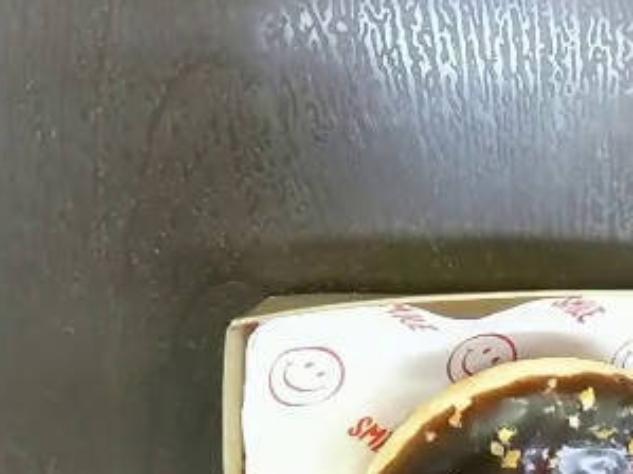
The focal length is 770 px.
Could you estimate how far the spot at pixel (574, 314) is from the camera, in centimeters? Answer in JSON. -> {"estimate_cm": 17}
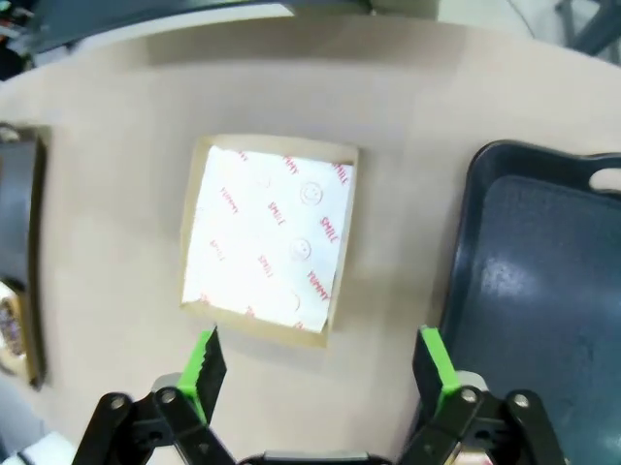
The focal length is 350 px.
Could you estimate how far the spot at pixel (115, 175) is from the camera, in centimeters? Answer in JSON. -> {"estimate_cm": 33}
